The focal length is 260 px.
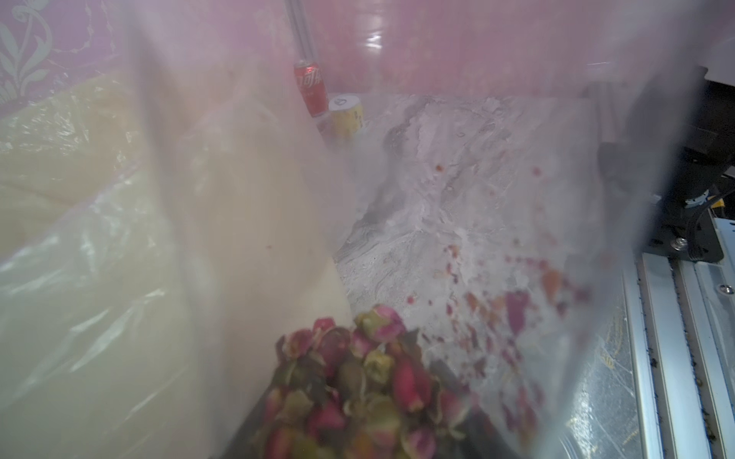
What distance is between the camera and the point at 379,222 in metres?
0.407

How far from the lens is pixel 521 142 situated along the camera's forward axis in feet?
1.504

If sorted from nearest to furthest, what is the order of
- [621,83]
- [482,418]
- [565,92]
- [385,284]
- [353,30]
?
[482,418]
[385,284]
[621,83]
[565,92]
[353,30]

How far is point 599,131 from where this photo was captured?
439 millimetres

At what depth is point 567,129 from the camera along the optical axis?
45.8 cm

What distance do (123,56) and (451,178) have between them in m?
0.587

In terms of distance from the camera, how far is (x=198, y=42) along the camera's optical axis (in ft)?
1.737

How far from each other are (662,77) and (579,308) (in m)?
0.530

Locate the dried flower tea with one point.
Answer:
[358,381]

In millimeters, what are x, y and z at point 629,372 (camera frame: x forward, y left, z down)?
(237, -244, 127)

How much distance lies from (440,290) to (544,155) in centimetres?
29.9

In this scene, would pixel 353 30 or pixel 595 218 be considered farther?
pixel 353 30

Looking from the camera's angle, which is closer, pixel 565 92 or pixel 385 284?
pixel 385 284

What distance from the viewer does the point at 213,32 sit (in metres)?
0.551

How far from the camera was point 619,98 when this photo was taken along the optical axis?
1.588ft

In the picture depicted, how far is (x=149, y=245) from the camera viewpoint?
0.267 feet

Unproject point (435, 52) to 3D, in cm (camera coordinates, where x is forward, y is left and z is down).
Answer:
(63.1, -17.4, -39.6)

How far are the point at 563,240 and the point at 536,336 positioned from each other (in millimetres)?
132
